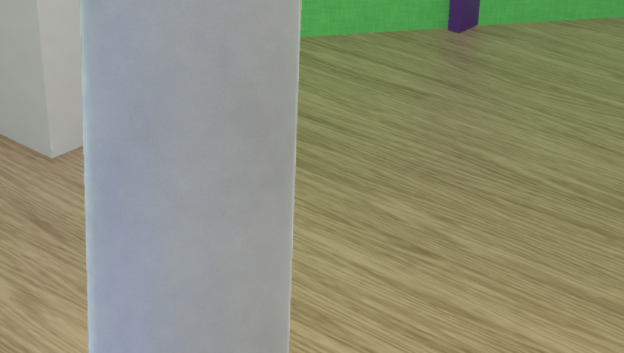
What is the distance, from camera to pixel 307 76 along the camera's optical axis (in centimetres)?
343.3

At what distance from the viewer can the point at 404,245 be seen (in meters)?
2.589

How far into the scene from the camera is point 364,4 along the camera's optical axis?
3715mm

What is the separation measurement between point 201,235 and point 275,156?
0.039 meters

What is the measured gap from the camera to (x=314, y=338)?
227.5 cm

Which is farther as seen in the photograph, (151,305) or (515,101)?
(515,101)

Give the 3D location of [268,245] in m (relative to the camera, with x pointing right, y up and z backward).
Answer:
(-0.016, -0.025, -0.438)

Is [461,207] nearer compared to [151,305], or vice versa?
[151,305]

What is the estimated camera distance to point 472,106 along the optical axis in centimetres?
326.2

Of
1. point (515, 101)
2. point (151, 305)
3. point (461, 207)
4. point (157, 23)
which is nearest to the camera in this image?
point (157, 23)

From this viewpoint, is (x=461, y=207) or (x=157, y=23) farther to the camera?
(x=461, y=207)

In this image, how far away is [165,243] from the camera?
0.422 metres

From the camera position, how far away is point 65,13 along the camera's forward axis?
282.4cm

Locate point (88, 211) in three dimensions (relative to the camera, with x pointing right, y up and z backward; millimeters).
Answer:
(-84, -13, -447)

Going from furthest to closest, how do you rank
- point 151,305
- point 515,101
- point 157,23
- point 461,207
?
point 515,101 → point 461,207 → point 151,305 → point 157,23

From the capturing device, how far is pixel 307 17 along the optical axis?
12.119ft

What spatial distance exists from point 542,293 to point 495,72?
118.9cm

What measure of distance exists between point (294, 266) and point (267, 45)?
2.110 meters

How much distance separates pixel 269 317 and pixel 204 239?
46 millimetres

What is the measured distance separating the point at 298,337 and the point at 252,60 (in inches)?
74.89

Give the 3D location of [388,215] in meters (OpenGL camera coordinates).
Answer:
(0.174, -0.089, -2.708)

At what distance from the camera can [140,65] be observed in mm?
404

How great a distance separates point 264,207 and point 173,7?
8.1cm
